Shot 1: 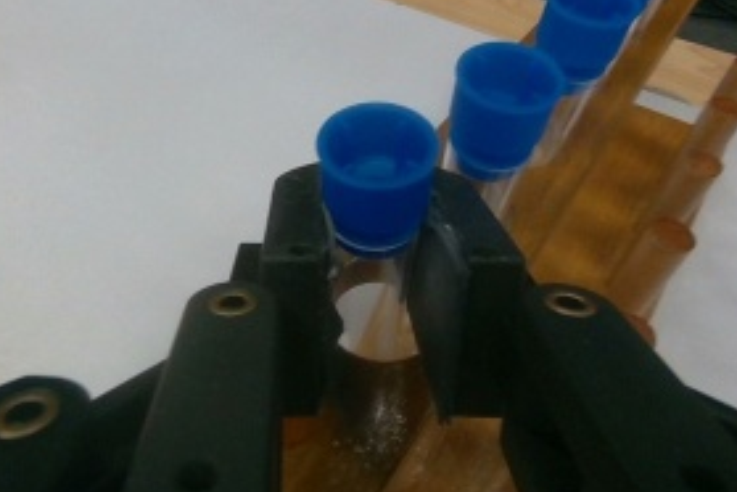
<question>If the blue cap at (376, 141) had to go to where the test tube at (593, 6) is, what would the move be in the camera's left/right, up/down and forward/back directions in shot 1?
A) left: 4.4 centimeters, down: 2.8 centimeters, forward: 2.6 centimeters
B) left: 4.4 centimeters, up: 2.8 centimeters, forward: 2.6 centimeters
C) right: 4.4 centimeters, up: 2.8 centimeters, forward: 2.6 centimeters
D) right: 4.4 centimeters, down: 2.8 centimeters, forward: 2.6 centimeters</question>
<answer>C</answer>
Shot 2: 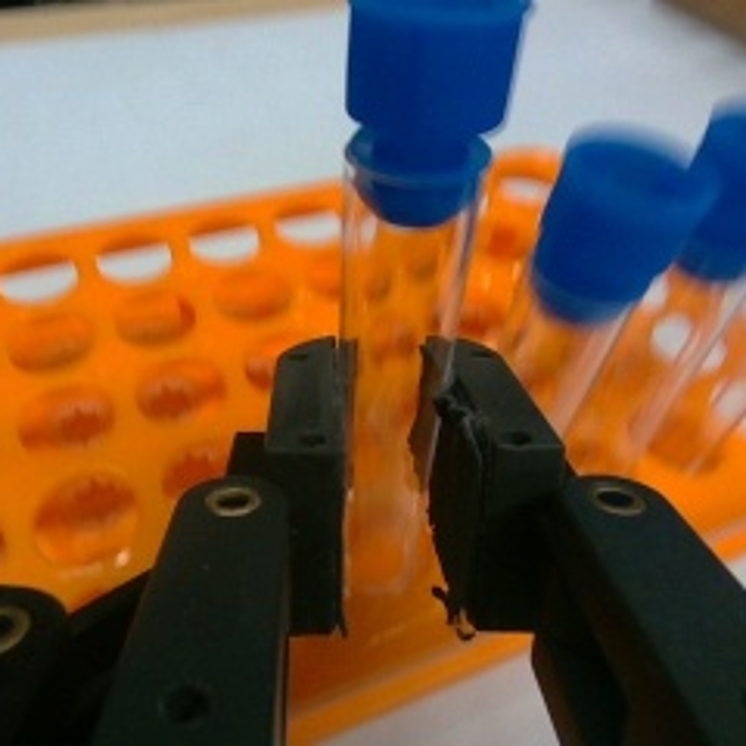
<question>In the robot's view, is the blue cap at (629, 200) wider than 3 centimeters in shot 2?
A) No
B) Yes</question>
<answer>A</answer>
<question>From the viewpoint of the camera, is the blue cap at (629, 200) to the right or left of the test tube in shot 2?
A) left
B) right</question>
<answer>B</answer>
